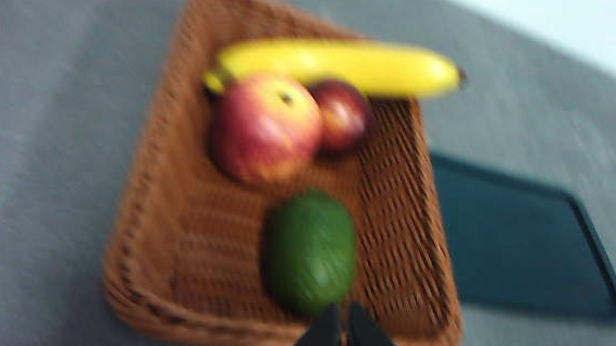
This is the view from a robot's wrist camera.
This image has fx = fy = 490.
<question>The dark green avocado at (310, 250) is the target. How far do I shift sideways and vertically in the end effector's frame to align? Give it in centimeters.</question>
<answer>The alignment correction needed for the dark green avocado at (310, 250) in the gripper's frame is 2.0 centimeters left and 5.3 centimeters down.</answer>
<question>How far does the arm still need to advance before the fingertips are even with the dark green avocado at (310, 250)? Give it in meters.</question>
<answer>Approx. 0.144 meters.</answer>
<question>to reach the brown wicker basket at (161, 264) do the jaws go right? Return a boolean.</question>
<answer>False</answer>
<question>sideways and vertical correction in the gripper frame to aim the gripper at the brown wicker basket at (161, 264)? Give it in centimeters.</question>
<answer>Move the gripper 10.1 centimeters left and 5.8 centimeters down.</answer>
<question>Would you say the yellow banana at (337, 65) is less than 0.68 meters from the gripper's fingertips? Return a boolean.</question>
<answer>True</answer>
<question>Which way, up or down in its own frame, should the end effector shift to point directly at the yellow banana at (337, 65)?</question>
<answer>For pointing at the yellow banana at (337, 65), the required vertical shift in the gripper frame is up.</answer>
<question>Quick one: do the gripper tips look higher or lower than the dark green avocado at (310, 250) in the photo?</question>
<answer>In the photo, the gripper tips appear lower than the dark green avocado at (310, 250).</answer>
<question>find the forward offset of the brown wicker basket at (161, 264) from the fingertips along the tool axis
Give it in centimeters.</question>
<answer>That'd be 13.7 centimeters.</answer>
